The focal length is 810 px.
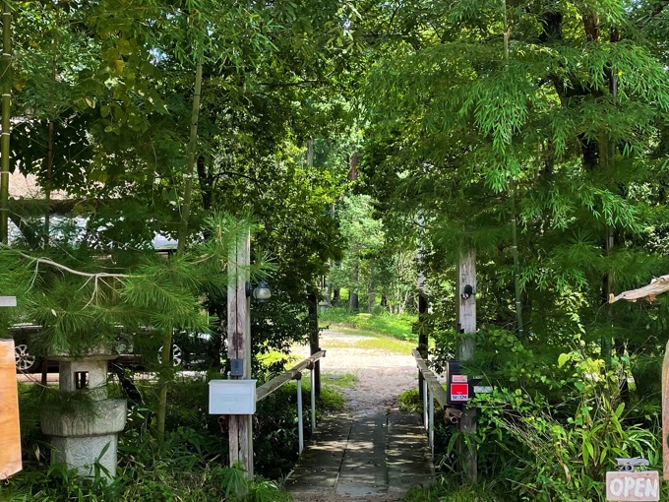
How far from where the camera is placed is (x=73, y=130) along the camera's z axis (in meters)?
5.90

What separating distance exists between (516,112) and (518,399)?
170 centimetres

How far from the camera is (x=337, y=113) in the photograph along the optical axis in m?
8.31

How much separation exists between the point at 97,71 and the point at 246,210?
2204 millimetres

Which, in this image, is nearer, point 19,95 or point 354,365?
point 19,95

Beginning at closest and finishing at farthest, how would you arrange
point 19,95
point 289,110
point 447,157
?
point 19,95, point 447,157, point 289,110

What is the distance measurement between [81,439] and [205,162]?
2.89m

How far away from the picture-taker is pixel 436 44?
5.61 metres

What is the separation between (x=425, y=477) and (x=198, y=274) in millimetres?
3455

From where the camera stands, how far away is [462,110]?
4.76 meters

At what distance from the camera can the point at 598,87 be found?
17.3ft

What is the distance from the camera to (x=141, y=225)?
5.40m

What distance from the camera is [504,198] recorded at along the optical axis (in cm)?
583

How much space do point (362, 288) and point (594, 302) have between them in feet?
68.0

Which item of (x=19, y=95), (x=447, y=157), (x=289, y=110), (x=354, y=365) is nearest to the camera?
(x=19, y=95)

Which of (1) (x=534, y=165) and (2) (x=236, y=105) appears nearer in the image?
(1) (x=534, y=165)

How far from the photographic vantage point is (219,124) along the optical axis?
7374 millimetres

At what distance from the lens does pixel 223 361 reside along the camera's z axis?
706cm

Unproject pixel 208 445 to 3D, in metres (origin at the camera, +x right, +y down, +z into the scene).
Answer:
(-0.97, 1.49, 6.12)

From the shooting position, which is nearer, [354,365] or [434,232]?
[434,232]

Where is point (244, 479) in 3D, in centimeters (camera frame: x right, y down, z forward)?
(-64, 163, 570)

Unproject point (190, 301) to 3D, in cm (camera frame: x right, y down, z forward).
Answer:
(-77, 27, 427)

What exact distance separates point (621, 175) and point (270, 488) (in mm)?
3235
